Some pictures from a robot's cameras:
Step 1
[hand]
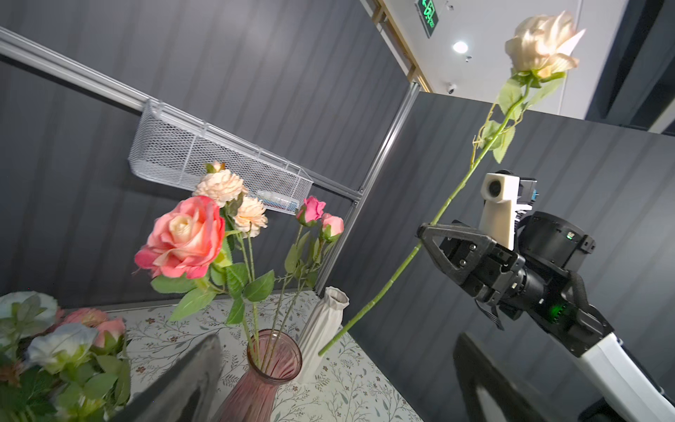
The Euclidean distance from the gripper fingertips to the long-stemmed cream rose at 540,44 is 13.6 in.
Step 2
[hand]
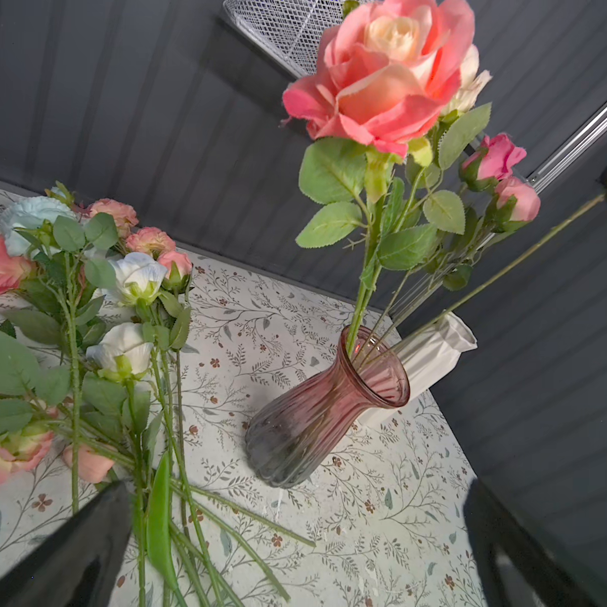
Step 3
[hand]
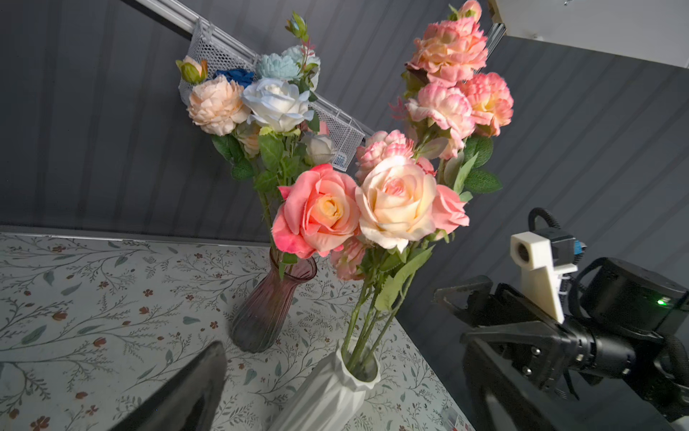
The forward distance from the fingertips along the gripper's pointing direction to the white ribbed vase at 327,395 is 4.9 in.
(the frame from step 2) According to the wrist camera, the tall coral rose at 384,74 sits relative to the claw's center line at 4.1 in up.
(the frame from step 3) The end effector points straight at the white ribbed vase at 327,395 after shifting 0.8 in to the left and 9.9 in down.
